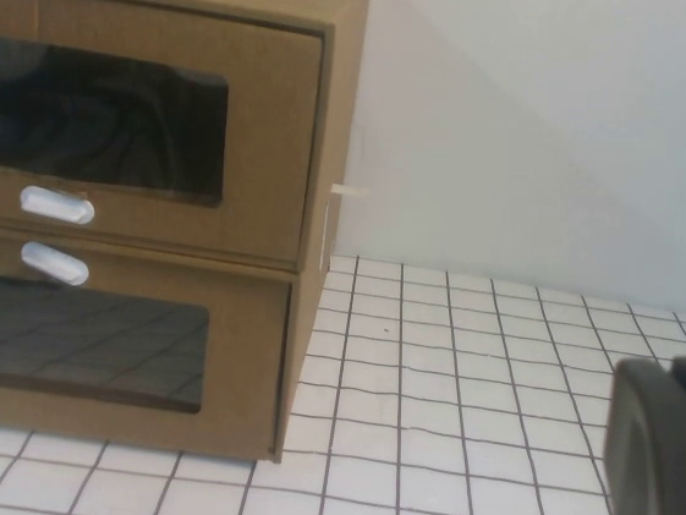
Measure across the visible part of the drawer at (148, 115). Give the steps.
Actual span ≈ 12.8 cm
Edges: (131, 243), (164, 7)
Span in pixels = sqrt((164 - 131)^2 + (243 - 7)^2) = 238 px
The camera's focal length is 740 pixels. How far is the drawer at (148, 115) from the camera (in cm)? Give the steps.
Distance = focal length * actual span / span in pixels = 740 * 12.8 / 238 = 39.8 cm
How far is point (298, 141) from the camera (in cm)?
37.8
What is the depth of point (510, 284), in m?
0.829
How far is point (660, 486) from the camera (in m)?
0.070
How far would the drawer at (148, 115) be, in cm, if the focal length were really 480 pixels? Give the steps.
Distance = focal length * actual span / span in pixels = 480 * 12.8 / 238 = 25.8 cm
